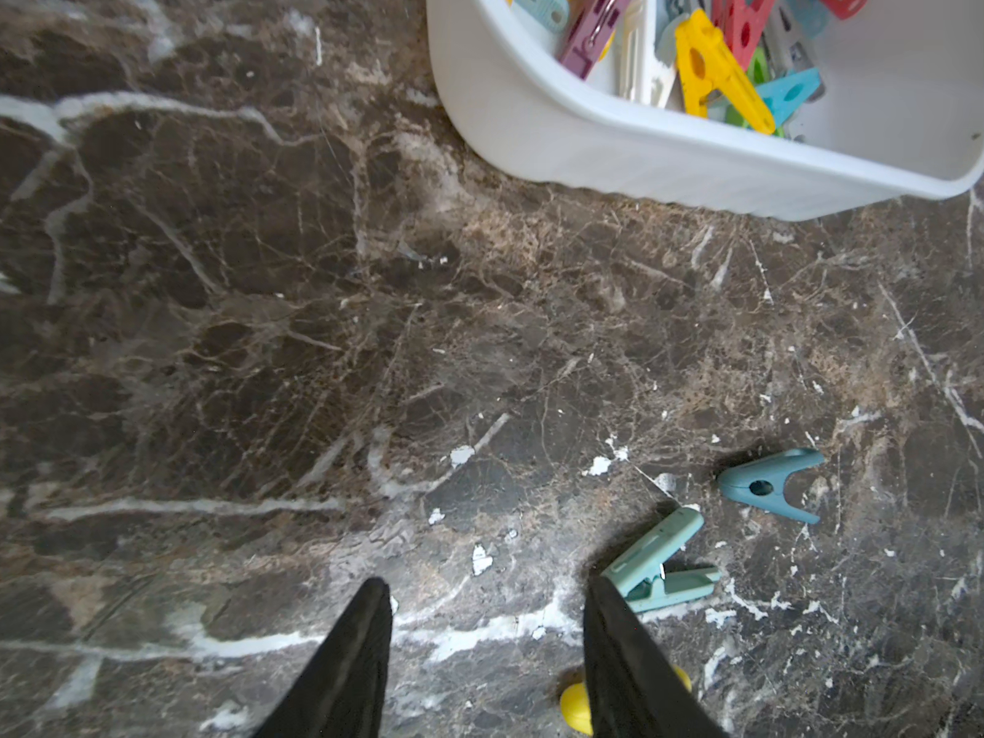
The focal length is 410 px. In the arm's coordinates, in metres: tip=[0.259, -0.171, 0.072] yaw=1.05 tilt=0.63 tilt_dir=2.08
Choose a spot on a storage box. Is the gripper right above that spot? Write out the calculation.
Storage box: at (903, 124)
Going straight down, the gripper lands at: (426, 524)
Offset right in the image ~ 0.222 m
Offset up in the image ~ 0.167 m
Image right, in the arm's axes = (cos(yaw), sin(yaw)) = (cos(1.05), sin(1.05)) = (0.498, 0.867)
Image up, in the arm's axes = (-sin(yaw), cos(yaw)) = (-0.867, 0.498)
Move = offset right * image right + offset up * image up = 0.222 * (0.498, 0.867) + 0.167 * (-0.867, 0.498) = (-0.034, 0.276) m
Goal = tip + move = (0.259, -0.171) + (-0.034, 0.276) = (0.225, 0.105) m
Distance to move = sqrt((-0.034)**2 + 0.276**2) = 0.278 m
Lined up (within 0.02 m)? 0.278 >= 0.02, so no
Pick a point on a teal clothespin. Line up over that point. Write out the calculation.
Teal clothespin: at (652, 590)
Going straight down, the gripper lands at: (426, 524)
Offset right in the image ~ 0.093 m
Offset up in the image ~ -0.031 m
Image right, in the arm's axes = (cos(yaw), sin(yaw)) = (cos(1.05), sin(1.05)) = (0.498, 0.867)
Image up, in the arm's axes = (-sin(yaw), cos(yaw)) = (-0.867, 0.498)
Move = offset right * image right + offset up * image up = 0.093 * (0.498, 0.867) + (-0.031) * (-0.867, 0.498) = (0.073, 0.065) m
Goal = tip + move = (0.259, -0.171) + (0.073, 0.065) = (0.332, -0.106) m
Distance to move = sqrt(0.073**2 + 0.065**2) = 0.098 m
Lined up to begin with (within 0.02 m)? 0.098 >= 0.02, so no
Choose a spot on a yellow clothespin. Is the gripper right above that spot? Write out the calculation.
Yellow clothespin: at (710, 70)
Going straight down, the gripper lands at: (426, 524)
Offset right in the image ~ 0.109 m
Offset up in the image ~ 0.169 m
Image right, in the arm's axes = (cos(yaw), sin(yaw)) = (cos(1.05), sin(1.05)) = (0.498, 0.867)
Image up, in the arm's axes = (-sin(yaw), cos(yaw)) = (-0.867, 0.498)
Move = offset right * image right + offset up * image up = 0.109 * (0.498, 0.867) + 0.169 * (-0.867, 0.498) = (-0.092, 0.179) m
Goal = tip + move = (0.259, -0.171) + (-0.092, 0.179) = (0.167, 0.008) m
Distance to move = sqrt((-0.092)**2 + 0.179**2) = 0.201 m
Lined up (within 0.02 m)? 0.201 >= 0.02, so no
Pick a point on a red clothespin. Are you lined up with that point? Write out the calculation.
Red clothespin: at (743, 34)
Going straight down, the gripper lands at: (426, 524)
Offset right in the image ~ 0.134 m
Offset up in the image ~ 0.193 m
Image right, in the arm's axes = (cos(yaw), sin(yaw)) = (cos(1.05), sin(1.05)) = (0.498, 0.867)
Image up, in the arm's axes = (-sin(yaw), cos(yaw)) = (-0.867, 0.498)
Move = offset right * image right + offset up * image up = 0.134 * (0.498, 0.867) + 0.193 * (-0.867, 0.498) = (-0.101, 0.212) m
Goal = tip + move = (0.259, -0.171) + (-0.101, 0.212) = (0.158, 0.041) m
Distance to move = sqrt((-0.101)**2 + 0.212**2) = 0.235 m
Lined up (within 0.02 m)? 0.235 >= 0.02, so no
